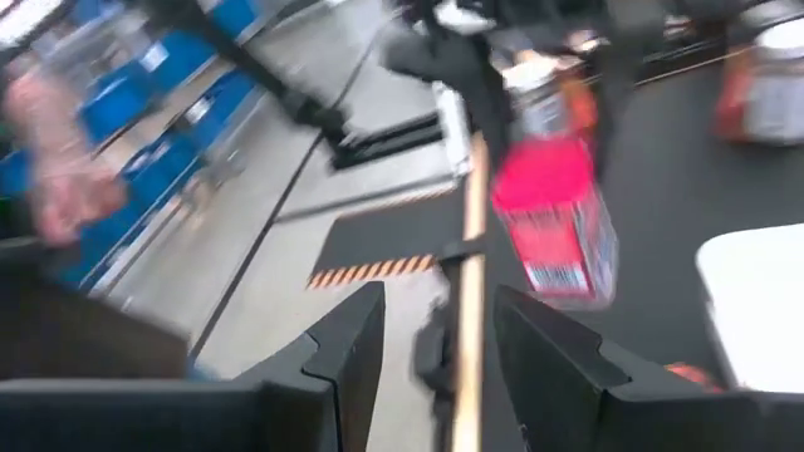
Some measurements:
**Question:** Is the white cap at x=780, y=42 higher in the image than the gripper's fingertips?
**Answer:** yes

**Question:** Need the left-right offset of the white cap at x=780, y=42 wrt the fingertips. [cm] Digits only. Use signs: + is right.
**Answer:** +31.7

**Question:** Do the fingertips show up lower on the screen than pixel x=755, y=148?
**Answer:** yes

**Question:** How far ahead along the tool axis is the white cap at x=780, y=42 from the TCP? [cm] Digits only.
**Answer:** 29.2

